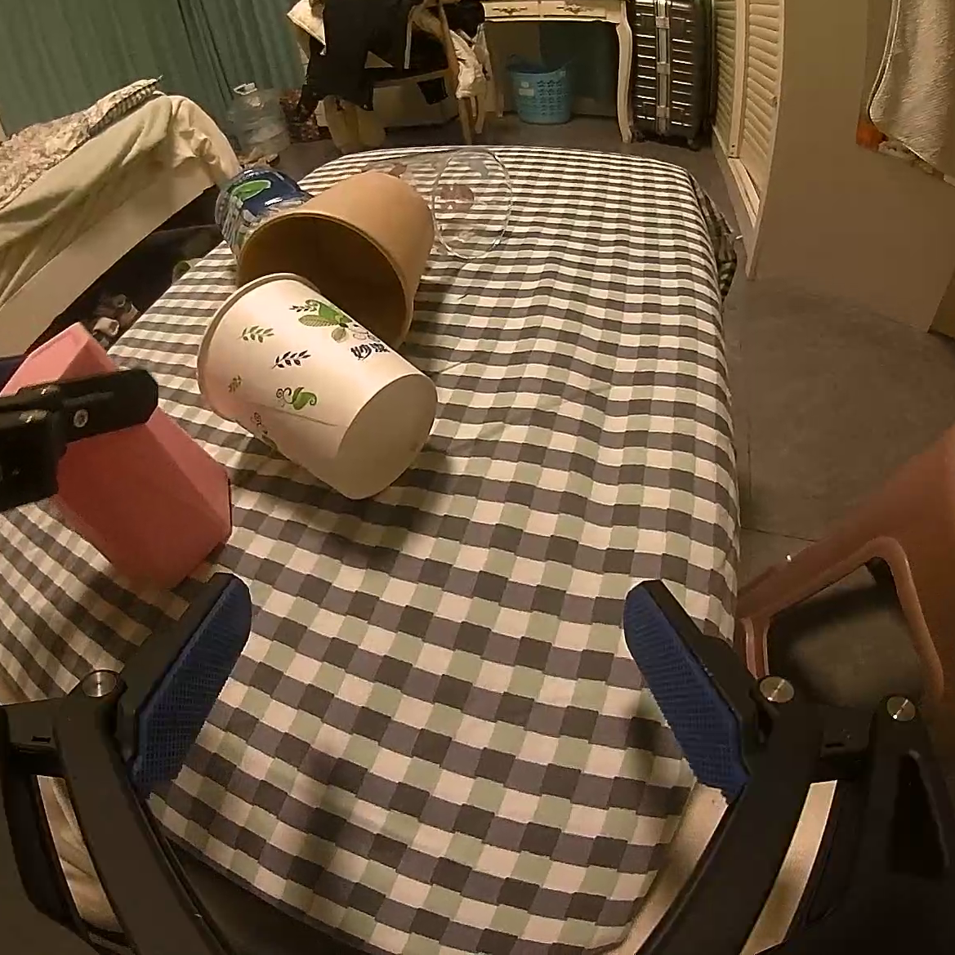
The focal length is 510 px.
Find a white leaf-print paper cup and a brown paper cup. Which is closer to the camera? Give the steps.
White leaf-print paper cup: pixel (287, 367), depth ≈ 16.6 cm
Brown paper cup: pixel (364, 270), depth ≈ 25.9 cm
Comparison: 16.6 < 25.9
Closer to the camera: white leaf-print paper cup
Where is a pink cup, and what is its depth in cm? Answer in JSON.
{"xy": [146, 496], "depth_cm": 15.4}
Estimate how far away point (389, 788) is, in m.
0.122
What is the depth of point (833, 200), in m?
0.789
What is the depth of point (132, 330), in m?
0.319
